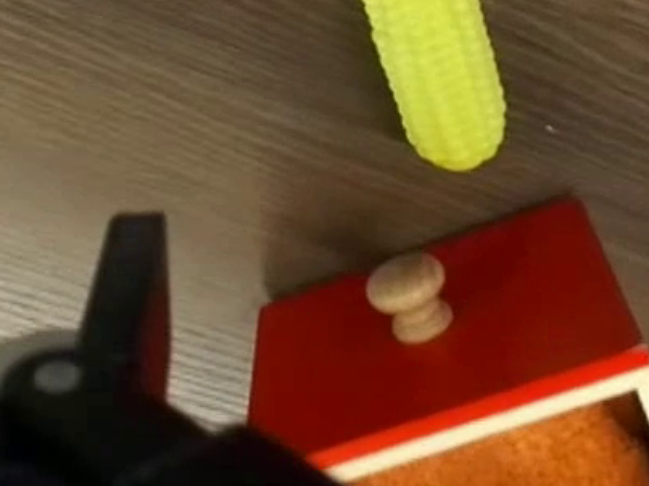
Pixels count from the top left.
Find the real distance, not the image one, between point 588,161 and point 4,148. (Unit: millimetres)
190 millimetres.
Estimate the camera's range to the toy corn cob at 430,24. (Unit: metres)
0.324 metres.
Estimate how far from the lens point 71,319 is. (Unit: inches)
16.3 inches.
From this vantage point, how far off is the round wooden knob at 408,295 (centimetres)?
36.4 centimetres.
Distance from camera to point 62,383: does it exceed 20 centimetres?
No.
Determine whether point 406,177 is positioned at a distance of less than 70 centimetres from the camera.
Yes.
